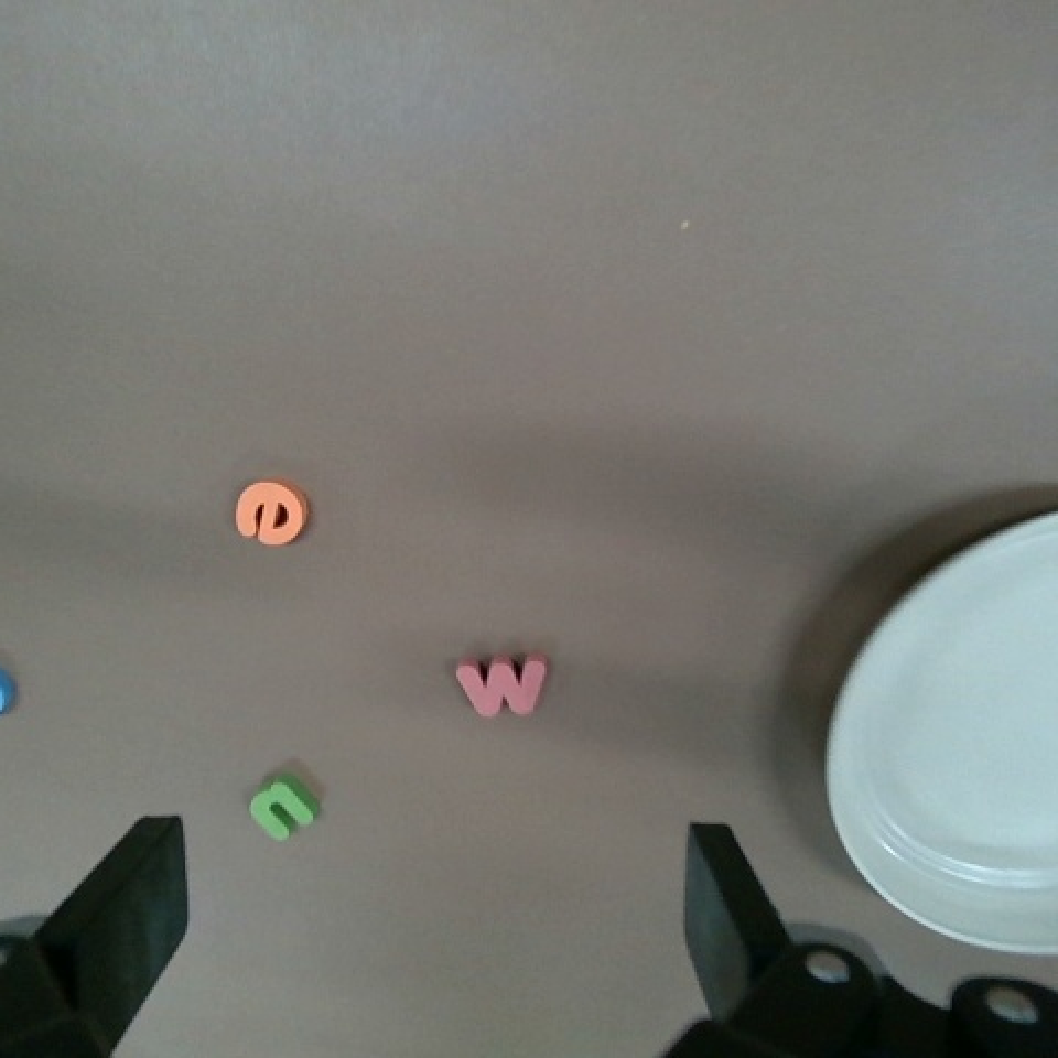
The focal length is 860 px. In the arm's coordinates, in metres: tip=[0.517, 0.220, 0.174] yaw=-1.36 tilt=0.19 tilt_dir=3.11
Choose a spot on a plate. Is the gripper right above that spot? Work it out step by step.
Plate: pixel (1015, 739)
Where the gripper would land: (487, 550)
Offset right in the image: about 0.215 m
Offset up in the image: about -0.078 m
Image right, in the arm's axes = (cos(yaw), sin(yaw)) = (cos(-1.36), sin(-1.36)) = (0.209, -0.978)
Image up, in the arm's axes = (-sin(yaw), cos(yaw)) = (0.978, 0.209)
Move = offset right * image right + offset up * image up = 0.215 * (0.209, -0.978) + (-0.078) * (0.978, 0.209) = (-0.031, -0.227) m
Goal = tip + move = (0.517, 0.220) + (-0.031, -0.227) = (0.486, -0.007) m
Distance to move = sqrt((-0.031)^2 + (-0.227)^2) = 0.229 m
Lined up (within 0.02 m)? 0.229 >= 0.02, so no
